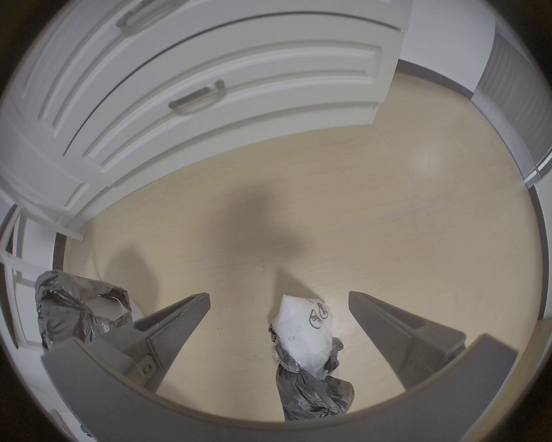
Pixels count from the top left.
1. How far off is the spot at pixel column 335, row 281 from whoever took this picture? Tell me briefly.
Depth: 0.225 m.
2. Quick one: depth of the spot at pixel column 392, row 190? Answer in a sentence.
That's 0.264 m.
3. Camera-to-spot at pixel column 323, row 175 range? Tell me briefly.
About 0.294 m.
